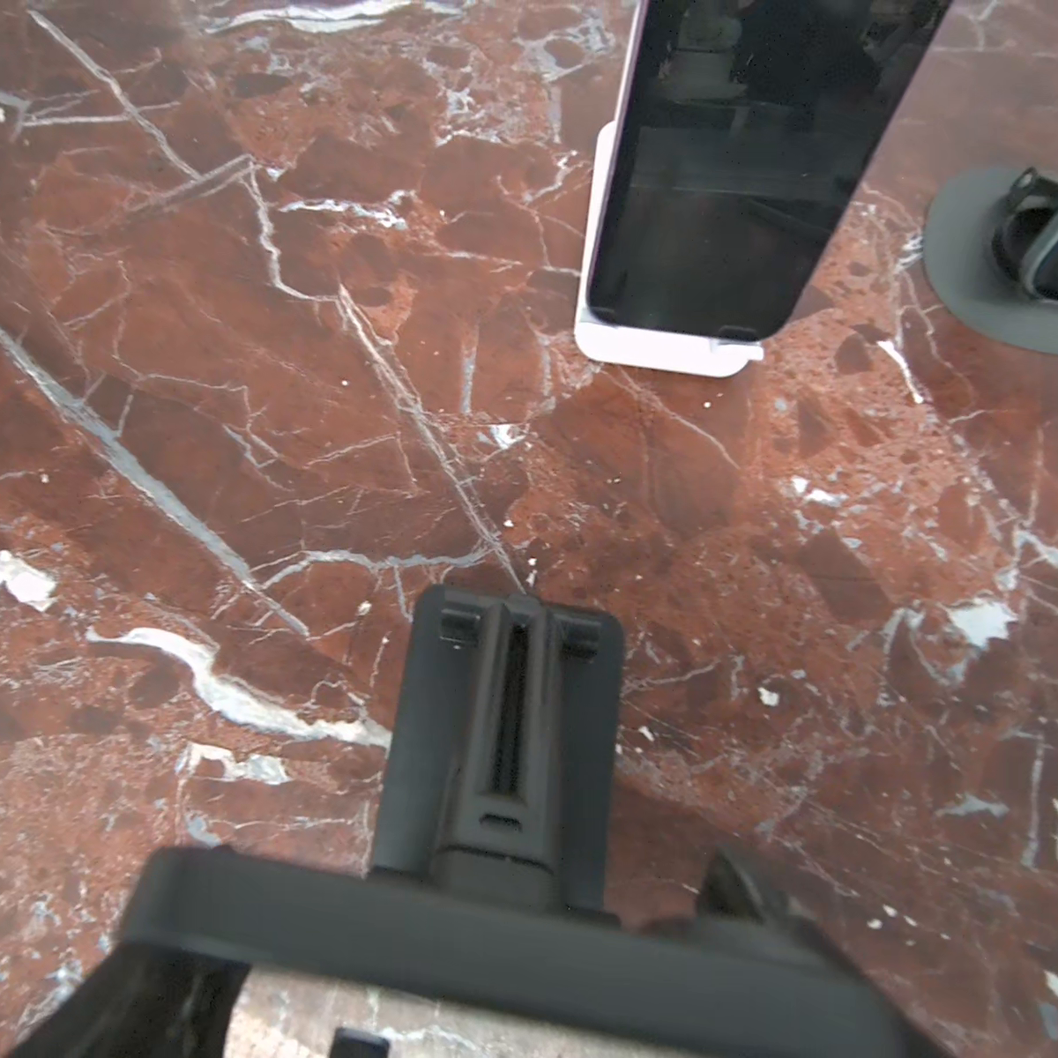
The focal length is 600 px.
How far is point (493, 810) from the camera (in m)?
0.126
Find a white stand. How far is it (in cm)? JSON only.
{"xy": [633, 346], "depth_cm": 22.3}
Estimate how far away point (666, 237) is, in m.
0.191
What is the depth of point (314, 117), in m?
0.273
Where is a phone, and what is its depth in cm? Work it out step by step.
Position in the image: (763, 93)
Opposite edges: (616, 133), (860, 176)
Apparent span = √((860 − 616)² + (176 − 133)²) = 248 px
Real span ≈ 7.0 cm
Depth = focal length × real span / apparent span = 600 × 7.0 / 248 = 16.9 cm
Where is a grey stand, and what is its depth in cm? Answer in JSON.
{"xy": [1056, 328], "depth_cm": 23.1}
